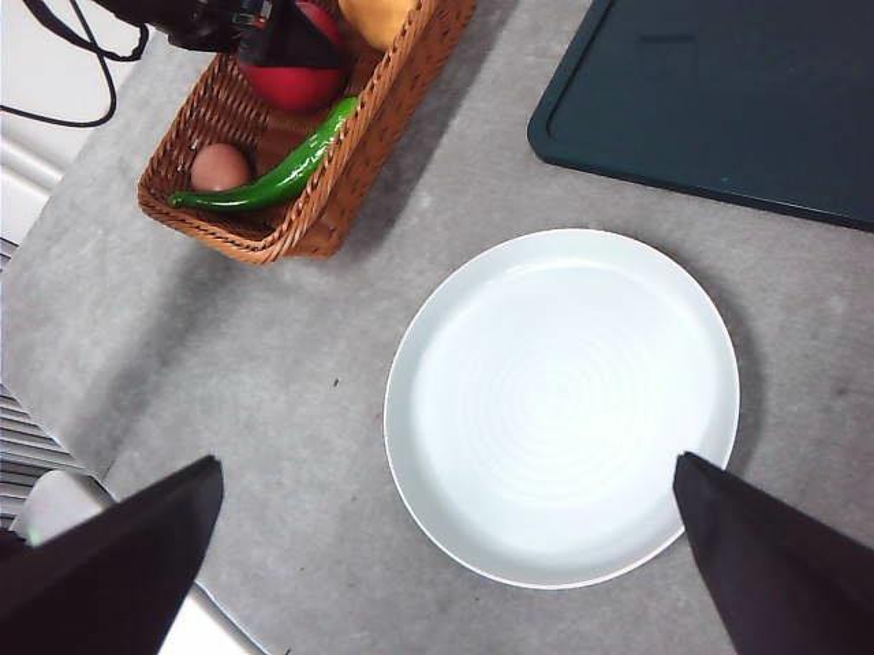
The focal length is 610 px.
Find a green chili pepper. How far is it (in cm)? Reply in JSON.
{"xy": [272, 179], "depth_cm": 44.8}
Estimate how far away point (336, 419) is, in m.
0.389
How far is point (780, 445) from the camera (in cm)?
27.0
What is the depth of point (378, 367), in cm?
38.9
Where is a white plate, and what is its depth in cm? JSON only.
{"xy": [560, 403], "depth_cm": 32.0}
